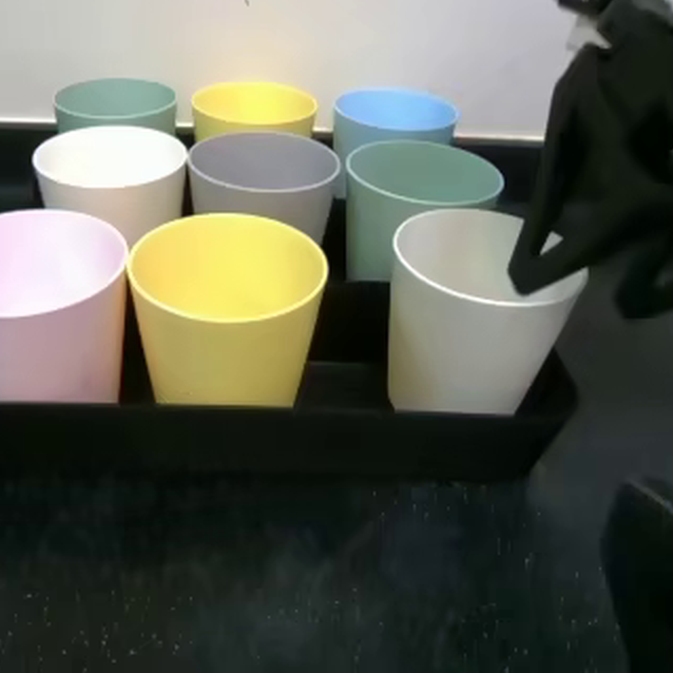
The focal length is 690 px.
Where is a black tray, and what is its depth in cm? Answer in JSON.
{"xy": [241, 433], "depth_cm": 26.1}
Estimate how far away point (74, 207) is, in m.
0.322
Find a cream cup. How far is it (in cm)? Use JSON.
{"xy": [482, 315], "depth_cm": 24.1}
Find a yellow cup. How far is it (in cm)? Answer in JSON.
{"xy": [256, 114], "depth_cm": 41.9}
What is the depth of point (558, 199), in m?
0.234
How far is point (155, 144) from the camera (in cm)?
36.4
